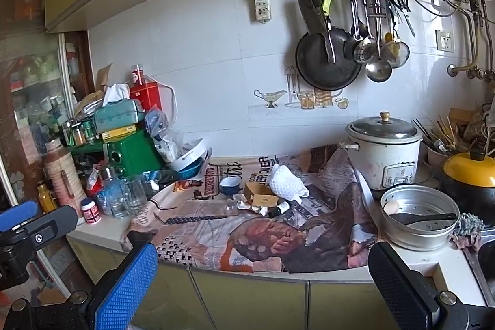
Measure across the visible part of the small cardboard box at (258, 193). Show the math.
True span ≈ 9.5 cm
Endpoints: (244, 193), (276, 195)
Apparent span = √((276 − 244)² + (195 − 193)²) = 32 px
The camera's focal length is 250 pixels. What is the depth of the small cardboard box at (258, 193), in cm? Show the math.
Distance from the camera = focal length × true span / apparent span = 250 × 9.5 / 32 = 74.2 cm
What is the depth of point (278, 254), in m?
0.579
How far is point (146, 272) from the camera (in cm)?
9.7
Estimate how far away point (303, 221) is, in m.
0.684
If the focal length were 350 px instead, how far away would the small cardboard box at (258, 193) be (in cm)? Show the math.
Distance from the camera = focal length × true span / apparent span = 350 × 9.5 / 32 = 103.9 cm
